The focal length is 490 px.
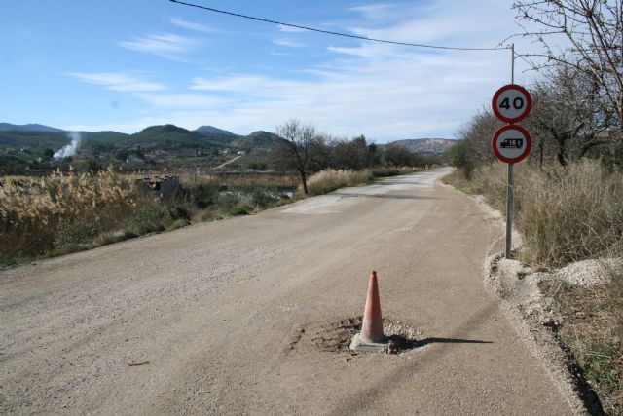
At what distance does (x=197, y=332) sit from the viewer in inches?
210

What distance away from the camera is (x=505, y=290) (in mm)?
6492

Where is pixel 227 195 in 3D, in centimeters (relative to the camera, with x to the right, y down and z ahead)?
(-354, -53, 2075)

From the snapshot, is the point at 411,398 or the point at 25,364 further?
the point at 25,364

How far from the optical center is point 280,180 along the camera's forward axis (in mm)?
36188

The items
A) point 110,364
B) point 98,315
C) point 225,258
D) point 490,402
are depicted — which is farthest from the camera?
point 225,258

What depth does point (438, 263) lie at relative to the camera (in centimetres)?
833

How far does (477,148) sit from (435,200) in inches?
215

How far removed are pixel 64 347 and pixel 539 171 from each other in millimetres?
11060

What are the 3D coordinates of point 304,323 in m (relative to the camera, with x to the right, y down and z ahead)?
(-0.08, 1.30, 5.55)

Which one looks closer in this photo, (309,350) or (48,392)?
(48,392)

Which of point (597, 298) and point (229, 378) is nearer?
point (229, 378)

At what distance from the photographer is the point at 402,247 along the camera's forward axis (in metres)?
9.73

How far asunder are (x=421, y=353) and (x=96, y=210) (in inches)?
457

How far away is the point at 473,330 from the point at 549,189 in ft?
12.5

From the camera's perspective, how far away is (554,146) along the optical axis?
516 inches

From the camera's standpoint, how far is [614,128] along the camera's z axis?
9977 millimetres

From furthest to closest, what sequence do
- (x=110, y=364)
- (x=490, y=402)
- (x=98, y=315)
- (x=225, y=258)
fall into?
1. (x=225, y=258)
2. (x=98, y=315)
3. (x=110, y=364)
4. (x=490, y=402)

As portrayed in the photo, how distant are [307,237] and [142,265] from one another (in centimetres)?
394

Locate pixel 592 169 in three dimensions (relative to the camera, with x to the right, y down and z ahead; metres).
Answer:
(4.76, -0.66, 8.36)

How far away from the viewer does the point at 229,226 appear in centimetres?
1332

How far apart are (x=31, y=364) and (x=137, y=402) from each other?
1.45 metres

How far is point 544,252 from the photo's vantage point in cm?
690
